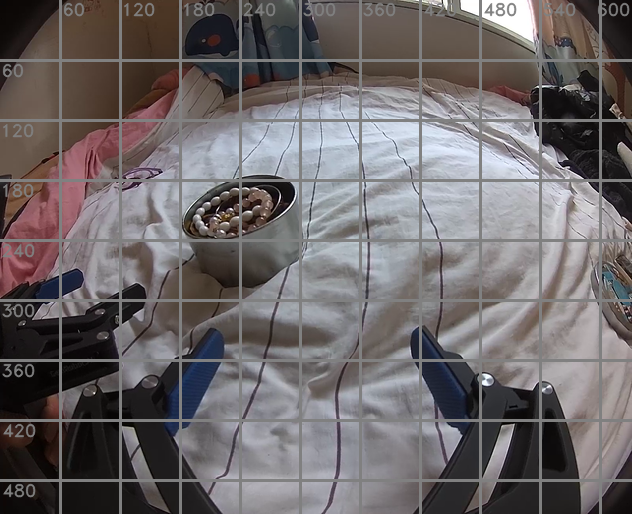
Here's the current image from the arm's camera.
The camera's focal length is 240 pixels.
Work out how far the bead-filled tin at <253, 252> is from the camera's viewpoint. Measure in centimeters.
16.4 cm

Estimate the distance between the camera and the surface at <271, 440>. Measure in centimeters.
10.2 cm

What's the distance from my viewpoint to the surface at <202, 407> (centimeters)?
11.5 cm

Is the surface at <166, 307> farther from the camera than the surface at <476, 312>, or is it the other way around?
the surface at <166, 307>

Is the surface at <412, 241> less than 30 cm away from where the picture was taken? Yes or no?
yes

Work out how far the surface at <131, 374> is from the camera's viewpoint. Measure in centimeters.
12.2 cm

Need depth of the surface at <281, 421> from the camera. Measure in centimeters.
11.1 cm

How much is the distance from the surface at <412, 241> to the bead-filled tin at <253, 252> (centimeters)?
11.5 cm

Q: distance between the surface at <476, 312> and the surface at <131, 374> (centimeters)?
24.4 cm

